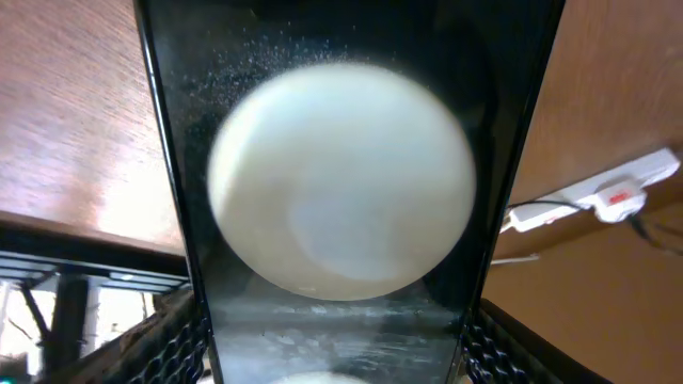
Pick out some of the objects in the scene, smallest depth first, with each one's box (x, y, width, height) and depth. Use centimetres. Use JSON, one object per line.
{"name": "white power strip", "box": [508, 148, 172, 83], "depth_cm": 44.4}
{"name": "white power plug", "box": [594, 178, 53, 45], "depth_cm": 44.8}

